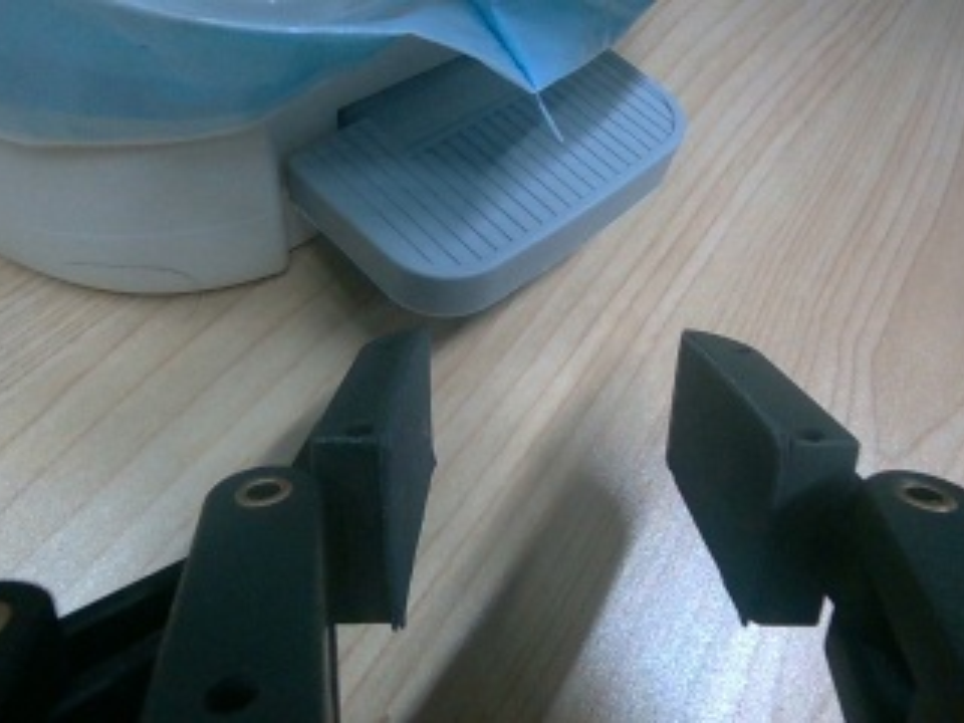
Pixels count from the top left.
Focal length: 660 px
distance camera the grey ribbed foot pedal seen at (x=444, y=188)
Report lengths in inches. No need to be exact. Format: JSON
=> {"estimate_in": 4}
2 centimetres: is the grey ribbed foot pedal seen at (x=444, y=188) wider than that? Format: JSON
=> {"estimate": true}
